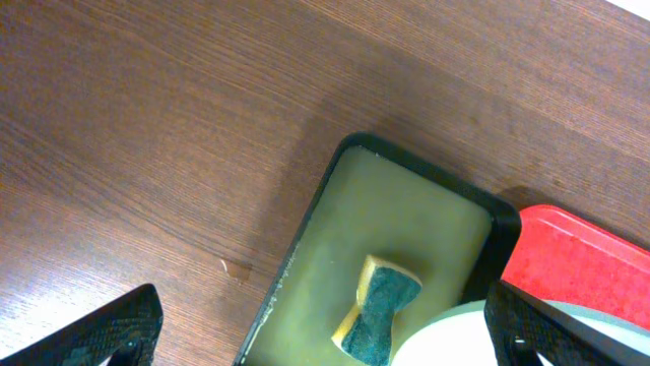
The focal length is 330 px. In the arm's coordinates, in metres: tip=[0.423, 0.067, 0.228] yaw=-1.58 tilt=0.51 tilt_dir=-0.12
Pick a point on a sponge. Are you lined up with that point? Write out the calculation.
Sponge: at (389, 288)
Where the gripper would land: (310, 229)
Offset right in the picture ~ 0.073 m
Offset up in the picture ~ -0.052 m
Picture right, in the arm's axes = (cos(yaw), sin(yaw)) = (cos(-1.58), sin(-1.58)) = (-0.009, -1.000)
Picture up, in the arm's axes = (-sin(yaw), cos(yaw)) = (1.000, -0.009)
Move = offset right * picture right + offset up * picture up = 0.073 * (-0.009, -1.000) + (-0.052) * (1.000, -0.009) = (-0.053, -0.073) m
Goal = tip + move = (0.423, 0.067) + (-0.053, -0.073) = (0.370, -0.006) m
Distance to move = sqrt((-0.053)**2 + (-0.073)**2) = 0.090 m
Lined up (within 0.02 m)? 0.090 >= 0.02, so no
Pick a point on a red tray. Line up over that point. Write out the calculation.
Red tray: at (576, 265)
Where the gripper would land: (310, 229)
Offset right in the picture ~ 0.281 m
Offset up in the picture ~ -0.038 m
Picture right, in the arm's axes = (cos(yaw), sin(yaw)) = (cos(-1.58), sin(-1.58)) = (-0.009, -1.000)
Picture up, in the arm's axes = (-sin(yaw), cos(yaw)) = (1.000, -0.009)
Move = offset right * picture right + offset up * picture up = 0.281 * (-0.009, -1.000) + (-0.038) * (1.000, -0.009) = (-0.041, -0.281) m
Goal = tip + move = (0.423, 0.067) + (-0.041, -0.281) = (0.382, -0.214) m
Distance to move = sqrt((-0.041)**2 + (-0.281)**2) = 0.284 m
Lined up to begin with (within 0.02 m)? 0.284 >= 0.02, so no
